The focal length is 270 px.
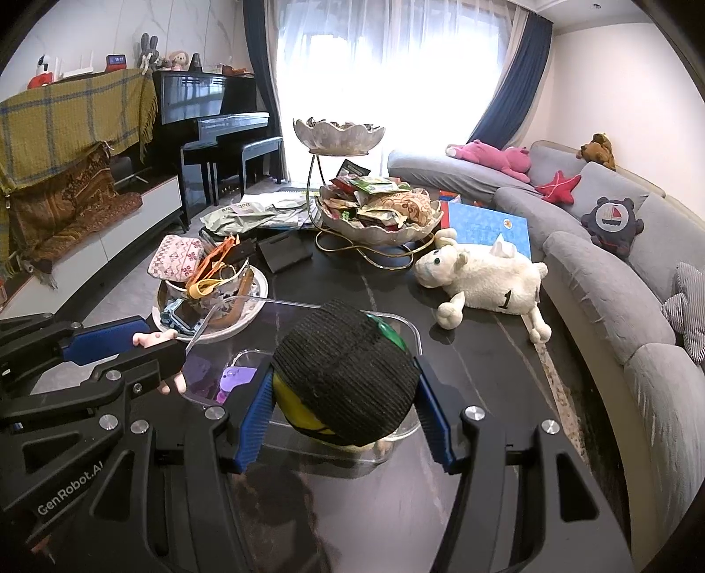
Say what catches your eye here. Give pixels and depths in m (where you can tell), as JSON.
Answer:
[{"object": "pig", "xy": [154, 340]}, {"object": "black knit cap", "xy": [348, 370], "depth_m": 0.085}]

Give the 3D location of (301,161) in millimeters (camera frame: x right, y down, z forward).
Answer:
(-426, -1230, 2435)

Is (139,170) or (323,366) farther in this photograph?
(139,170)

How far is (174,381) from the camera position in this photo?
12.0 centimetres

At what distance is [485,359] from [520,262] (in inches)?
8.32

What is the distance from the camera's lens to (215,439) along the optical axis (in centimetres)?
6.5

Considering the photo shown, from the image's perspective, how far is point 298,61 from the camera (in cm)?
189.2

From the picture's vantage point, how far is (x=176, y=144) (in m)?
1.221

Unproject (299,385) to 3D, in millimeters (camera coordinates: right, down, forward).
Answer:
(-15, 33, 86)

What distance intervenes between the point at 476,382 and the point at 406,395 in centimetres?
31.0

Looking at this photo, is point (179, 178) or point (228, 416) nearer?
point (228, 416)

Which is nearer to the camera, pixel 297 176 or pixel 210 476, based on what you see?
pixel 210 476

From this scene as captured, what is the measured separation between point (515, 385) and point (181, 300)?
1.656 ft

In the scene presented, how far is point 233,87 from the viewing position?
6.258 ft

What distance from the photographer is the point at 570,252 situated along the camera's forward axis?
0.787 m

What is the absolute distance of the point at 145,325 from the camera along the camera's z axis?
0.125 metres

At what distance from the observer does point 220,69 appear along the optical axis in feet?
5.260

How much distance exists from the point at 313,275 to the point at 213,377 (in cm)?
28.8
